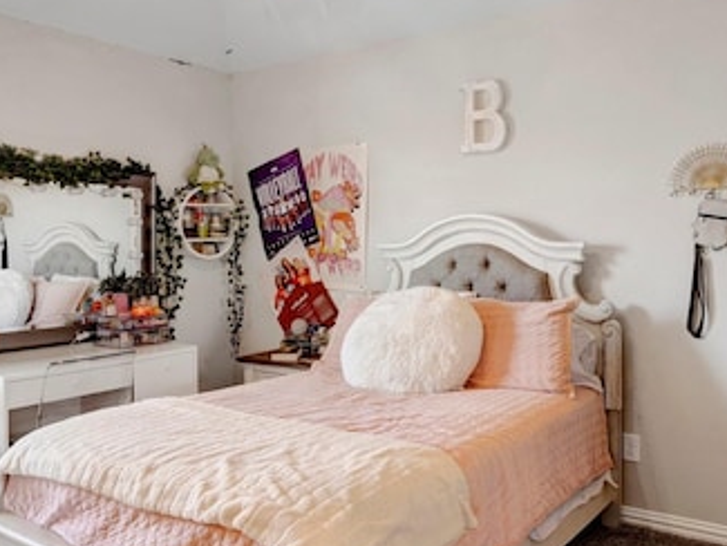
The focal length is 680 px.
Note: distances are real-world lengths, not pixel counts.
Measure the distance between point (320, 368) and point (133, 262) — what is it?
150cm

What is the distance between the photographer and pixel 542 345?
2.81 meters

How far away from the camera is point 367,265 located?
3997 mm

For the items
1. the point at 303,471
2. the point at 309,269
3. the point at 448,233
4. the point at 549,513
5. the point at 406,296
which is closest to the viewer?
the point at 303,471

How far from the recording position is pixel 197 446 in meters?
2.01

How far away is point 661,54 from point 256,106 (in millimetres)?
2533

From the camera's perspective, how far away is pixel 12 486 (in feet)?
7.24

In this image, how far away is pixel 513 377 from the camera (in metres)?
2.81

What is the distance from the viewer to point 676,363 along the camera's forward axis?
3.02 meters

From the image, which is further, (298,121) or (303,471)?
(298,121)

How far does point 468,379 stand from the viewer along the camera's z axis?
2.86 metres

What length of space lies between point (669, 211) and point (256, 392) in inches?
77.4

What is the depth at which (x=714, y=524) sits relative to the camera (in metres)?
2.95

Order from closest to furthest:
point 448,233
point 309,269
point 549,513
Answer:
point 549,513 → point 448,233 → point 309,269

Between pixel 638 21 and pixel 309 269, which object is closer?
pixel 638 21

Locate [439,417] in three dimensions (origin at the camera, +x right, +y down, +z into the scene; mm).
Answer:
(267, 501, 2380)

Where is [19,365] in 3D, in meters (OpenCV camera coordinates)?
(-1.60, 0.43, 3.24)

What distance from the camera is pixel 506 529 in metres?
2.16

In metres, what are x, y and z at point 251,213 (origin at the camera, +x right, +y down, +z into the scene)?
(-0.73, -0.39, 4.54)

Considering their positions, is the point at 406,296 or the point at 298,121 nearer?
the point at 406,296

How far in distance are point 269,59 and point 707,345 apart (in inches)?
119

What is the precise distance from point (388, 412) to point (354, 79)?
226 cm

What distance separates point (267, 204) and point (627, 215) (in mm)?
2278
